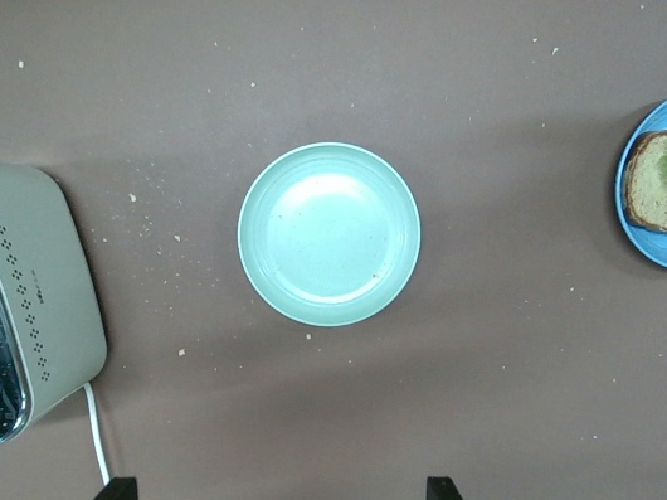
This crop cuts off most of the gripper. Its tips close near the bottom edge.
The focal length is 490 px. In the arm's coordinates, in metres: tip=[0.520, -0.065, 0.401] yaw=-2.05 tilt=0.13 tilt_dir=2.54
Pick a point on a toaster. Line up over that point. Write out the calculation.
Toaster: pixel (6, 340)
Where the gripper would land: (311, 280)
Offset right in the picture ≈ -0.244 m
Offset up in the picture ≈ -0.013 m
Picture right, in the arm's axes = (cos(yaw), sin(yaw)) = (cos(-2.05), sin(-2.05)) = (-0.461, -0.887)
Picture up, in the arm's axes = (-sin(yaw), cos(yaw)) = (0.887, -0.461)
Move = offset right × picture right + offset up × picture up = -0.244 × (-0.461, -0.887) + (-0.013) × (0.887, -0.461) = (0.101, 0.222) m
Goal = tip + move = (0.520, -0.065) + (0.101, 0.222) = (0.621, 0.157) m
Length of the move = √(0.101² + 0.222²) = 0.244 m
Already lined up (within 0.02 m)? 0.244 ≥ 0.02, so no
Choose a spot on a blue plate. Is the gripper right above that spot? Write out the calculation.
Blue plate: pixel (329, 222)
Where the gripper would land: (311, 280)
Offset right in the picture ≈ 0.021 m
Offset up in the picture ≈ 0.065 m
Picture right, in the arm's axes = (cos(yaw), sin(yaw)) = (cos(-2.05), sin(-2.05)) = (-0.461, -0.887)
Picture up, in the arm's axes = (-sin(yaw), cos(yaw)) = (0.887, -0.461)
Move = offset right × picture right + offset up × picture up = 0.021 × (-0.461, -0.887) + 0.065 × (0.887, -0.461) = (0.048, -0.049) m
Goal = tip + move = (0.520, -0.065) + (0.048, -0.049) = (0.568, -0.114) m
Length of the move = √(0.048² + (-0.049)²) = 0.069 m
Lined up (within 0.02 m)? 0.069 ≥ 0.02, so no
